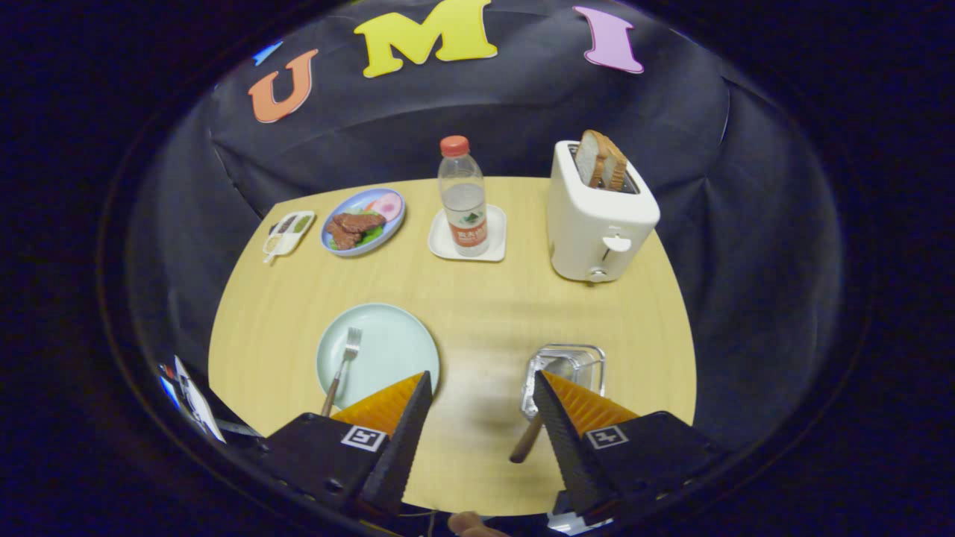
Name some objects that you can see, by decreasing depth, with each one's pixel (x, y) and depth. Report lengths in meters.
- blue oval plate: [358, 201], 0.519 m
- cooked meat: [351, 223], 0.448 m
- white square plate: [440, 241], 0.445 m
- cooked meat: [343, 239], 0.431 m
- silver fork: [354, 335], 0.334 m
- light blue plate: [395, 346], 0.325 m
- clear glass container: [582, 365], 0.293 m
- plastic water bottle: [461, 186], 0.277 m
- white toaster: [594, 235], 0.270 m
- bread slice: [383, 410], 0.087 m
- bread slice: [587, 410], 0.087 m

